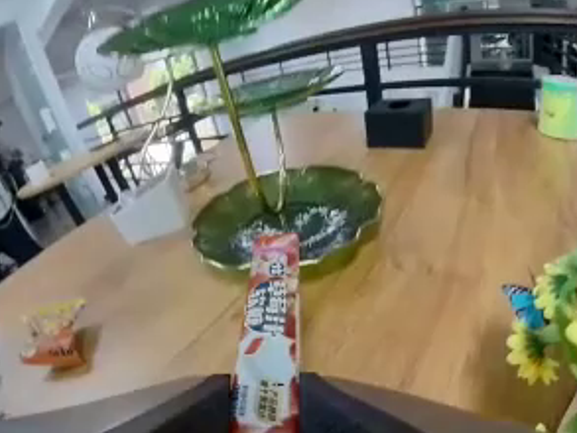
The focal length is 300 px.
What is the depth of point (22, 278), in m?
0.514
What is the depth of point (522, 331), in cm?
12.3
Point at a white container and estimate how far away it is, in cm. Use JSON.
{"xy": [156, 209], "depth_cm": 46.6}
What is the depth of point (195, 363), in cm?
25.8
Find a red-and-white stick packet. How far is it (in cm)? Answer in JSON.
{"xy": [266, 374], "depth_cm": 10.9}
